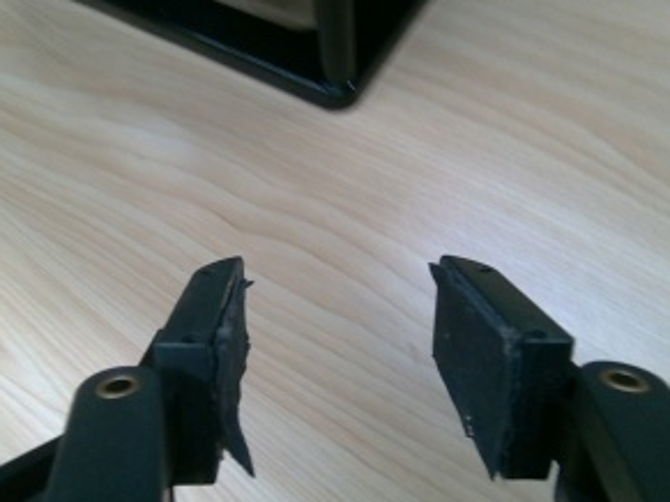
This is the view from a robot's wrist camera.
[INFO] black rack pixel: [321, 54]
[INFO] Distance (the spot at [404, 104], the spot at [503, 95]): 4.8 cm
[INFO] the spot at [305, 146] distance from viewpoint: 24.8 cm
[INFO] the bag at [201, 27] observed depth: bag not visible
